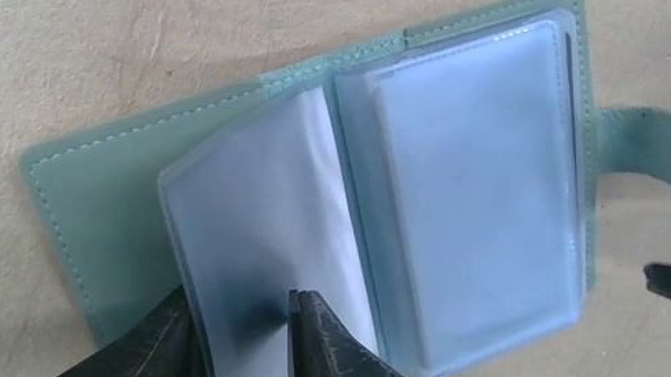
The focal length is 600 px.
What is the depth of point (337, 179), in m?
0.158
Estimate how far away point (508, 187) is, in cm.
16.3
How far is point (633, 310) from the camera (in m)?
0.223
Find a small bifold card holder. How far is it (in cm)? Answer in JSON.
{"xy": [385, 190], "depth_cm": 15.6}
